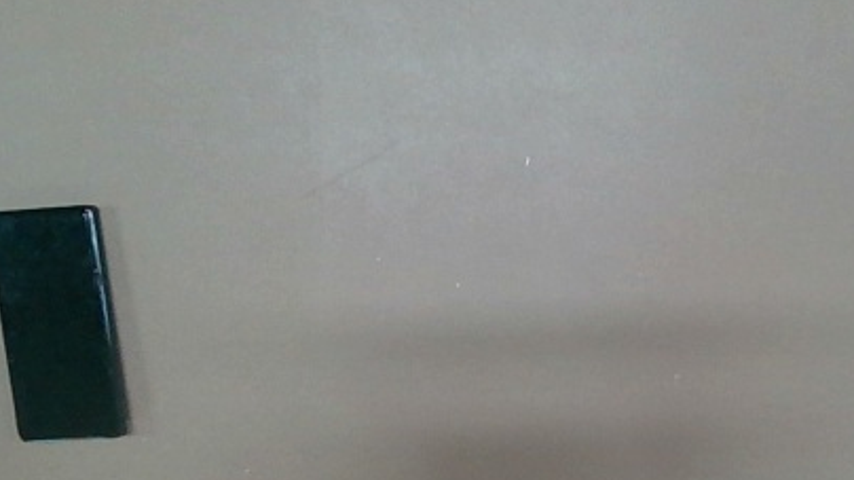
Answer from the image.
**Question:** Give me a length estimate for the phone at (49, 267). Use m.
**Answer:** about 0.155 m

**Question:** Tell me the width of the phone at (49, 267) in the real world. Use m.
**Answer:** about 0.075 m

